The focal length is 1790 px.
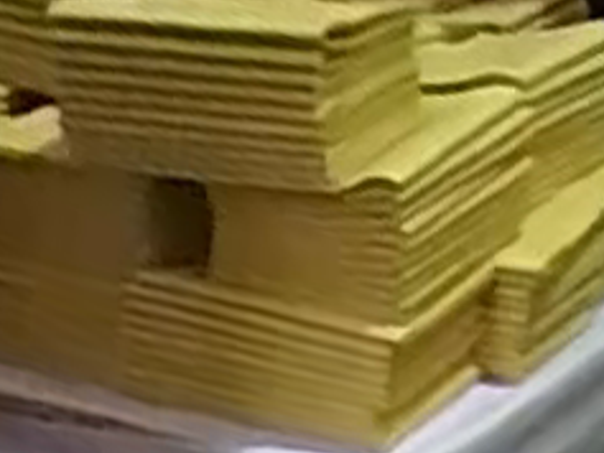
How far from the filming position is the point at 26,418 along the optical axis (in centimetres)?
102.2

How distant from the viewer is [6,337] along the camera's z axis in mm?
1056

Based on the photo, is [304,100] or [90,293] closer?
[304,100]

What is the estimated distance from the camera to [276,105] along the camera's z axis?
93.8 centimetres

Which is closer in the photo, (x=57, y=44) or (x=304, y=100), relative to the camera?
(x=304, y=100)

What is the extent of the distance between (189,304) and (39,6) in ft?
0.632

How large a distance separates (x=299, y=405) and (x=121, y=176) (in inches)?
6.69

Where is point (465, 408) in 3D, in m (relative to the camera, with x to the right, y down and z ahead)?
(0.087, 0.098, 0.959)

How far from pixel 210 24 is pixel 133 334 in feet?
0.567

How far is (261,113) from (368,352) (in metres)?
0.141

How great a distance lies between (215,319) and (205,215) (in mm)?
63

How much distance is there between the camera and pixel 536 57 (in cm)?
102.2

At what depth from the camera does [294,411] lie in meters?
0.933

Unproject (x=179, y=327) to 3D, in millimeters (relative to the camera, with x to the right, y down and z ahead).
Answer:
(-64, 53, 961)

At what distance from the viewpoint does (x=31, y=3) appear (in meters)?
1.020

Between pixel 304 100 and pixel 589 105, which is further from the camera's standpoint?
pixel 589 105

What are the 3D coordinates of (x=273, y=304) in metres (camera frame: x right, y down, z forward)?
(-0.014, 0.039, 0.916)

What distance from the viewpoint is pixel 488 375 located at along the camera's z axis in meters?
0.996

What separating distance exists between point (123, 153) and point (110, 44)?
0.062m

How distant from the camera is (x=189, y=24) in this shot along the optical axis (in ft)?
3.118

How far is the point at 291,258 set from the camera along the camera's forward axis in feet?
2.986
